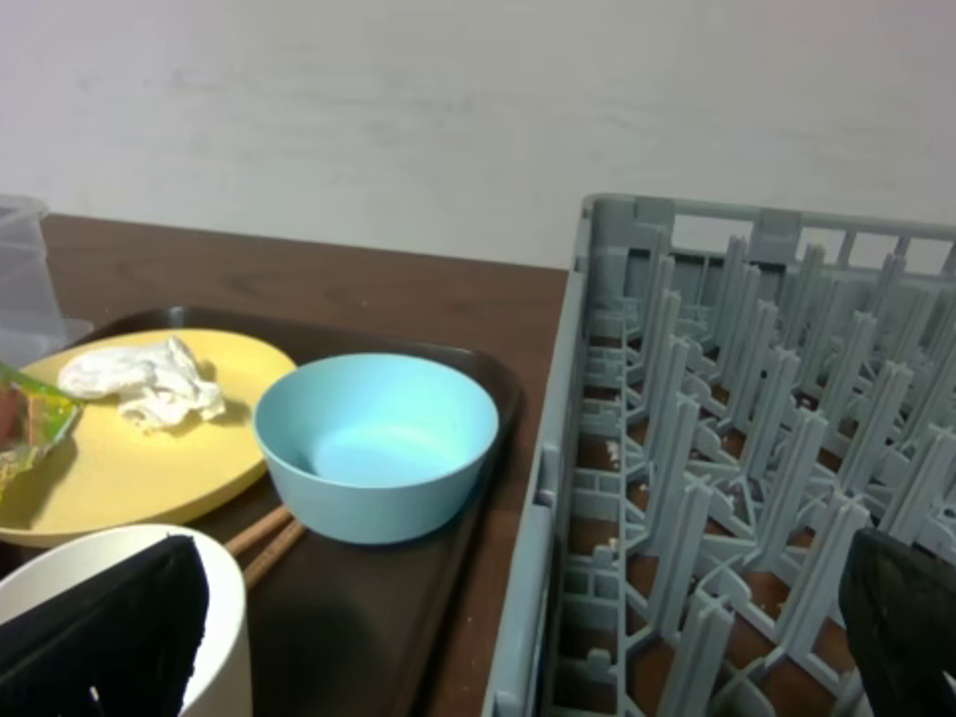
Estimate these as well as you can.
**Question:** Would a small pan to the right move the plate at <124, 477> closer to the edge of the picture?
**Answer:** yes

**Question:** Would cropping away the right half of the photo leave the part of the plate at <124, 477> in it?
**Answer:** yes

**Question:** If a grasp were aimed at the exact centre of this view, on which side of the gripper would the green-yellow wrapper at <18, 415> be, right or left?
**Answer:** left

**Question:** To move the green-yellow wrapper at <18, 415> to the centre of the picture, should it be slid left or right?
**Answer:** right

